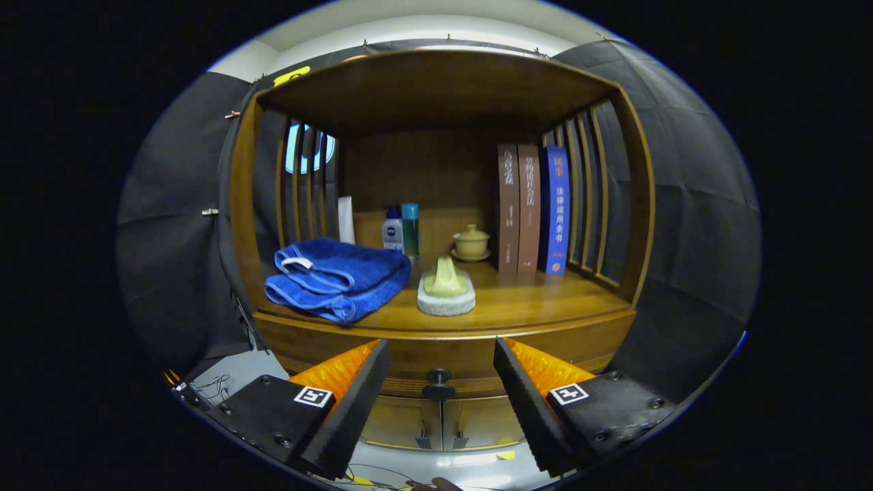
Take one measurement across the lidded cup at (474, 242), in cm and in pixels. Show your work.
Actual size ≈ 7.2 cm
Opposite edges: (453, 242), (487, 242)
Size in pixels = 487 - 453 = 34 px
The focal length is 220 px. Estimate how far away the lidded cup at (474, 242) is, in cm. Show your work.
Depth = focal length · actual size / size in pixels = 220 · 7.2 / 34 = 46.6 cm
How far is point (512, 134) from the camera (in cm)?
47.3
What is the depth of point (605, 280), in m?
0.286
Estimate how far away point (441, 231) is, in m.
0.547
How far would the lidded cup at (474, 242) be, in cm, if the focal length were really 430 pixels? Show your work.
Depth = focal length · actual size / size in pixels = 430 · 7.2 / 34 = 91.1 cm
